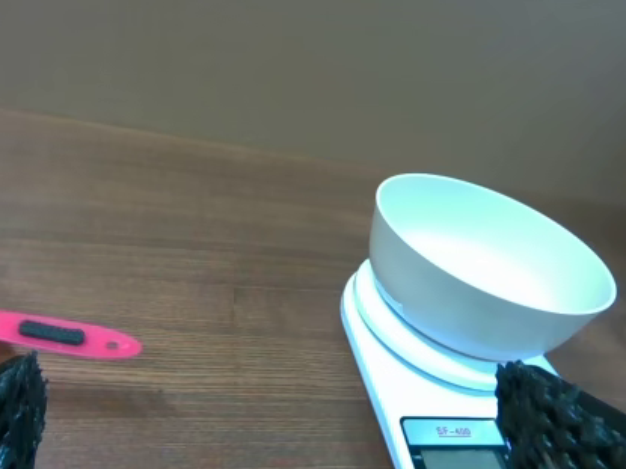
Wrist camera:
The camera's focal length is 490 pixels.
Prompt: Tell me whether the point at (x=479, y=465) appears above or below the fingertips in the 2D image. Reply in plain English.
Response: The point at (x=479, y=465) appears below the fingertips in the 2D image.

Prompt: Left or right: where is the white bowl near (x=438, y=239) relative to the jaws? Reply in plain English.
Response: With the gripper as reference, the white bowl near (x=438, y=239) sits to the right.

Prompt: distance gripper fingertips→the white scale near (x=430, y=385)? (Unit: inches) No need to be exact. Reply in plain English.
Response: From the fingertips, the distance to the white scale near (x=430, y=385) comes to 10 inches.

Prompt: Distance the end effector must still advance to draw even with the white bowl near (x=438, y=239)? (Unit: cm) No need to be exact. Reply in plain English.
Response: Looking down the gripper's axis, the fingertips are behind the white bowl near (x=438, y=239) by 29 centimeters.

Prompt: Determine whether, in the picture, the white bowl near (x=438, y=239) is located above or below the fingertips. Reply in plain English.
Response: In the picture, the white bowl near (x=438, y=239) is above the fingertips.

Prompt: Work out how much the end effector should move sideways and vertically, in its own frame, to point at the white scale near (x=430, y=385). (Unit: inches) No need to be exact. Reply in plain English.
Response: The in-plane displacement from the gripper axis to the white scale near (x=430, y=385) amounts to 4 inches to the right and 6 inches down.

